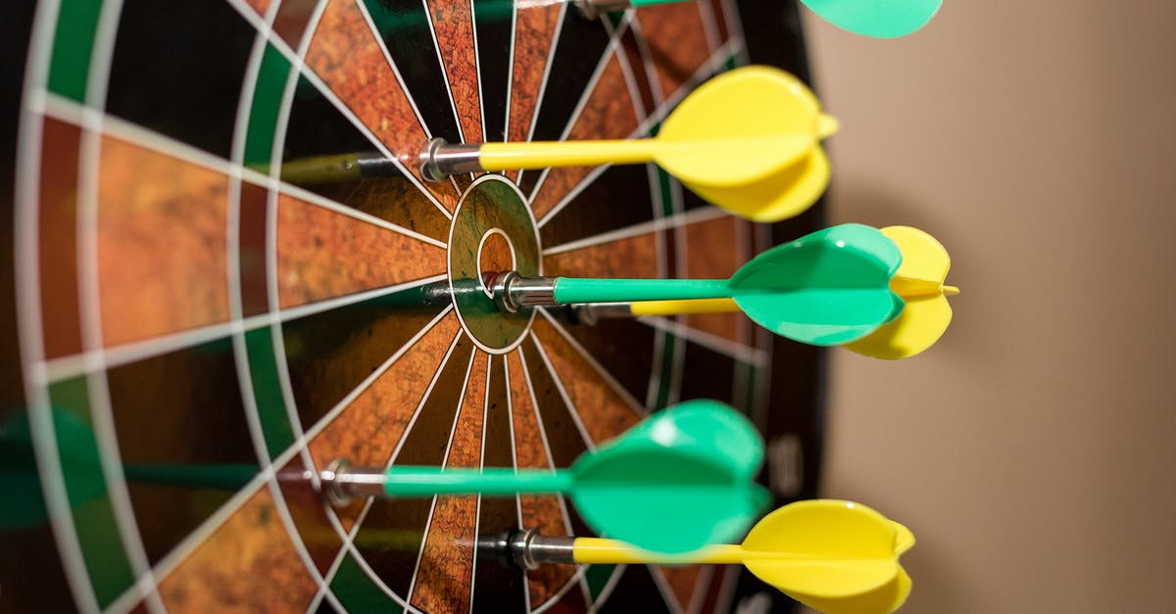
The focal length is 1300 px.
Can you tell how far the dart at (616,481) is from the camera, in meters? That's 0.245 meters.
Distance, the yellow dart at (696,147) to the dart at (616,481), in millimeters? Looks like 69 millimeters.
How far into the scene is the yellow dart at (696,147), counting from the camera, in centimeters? Depth: 26.2 centimeters.
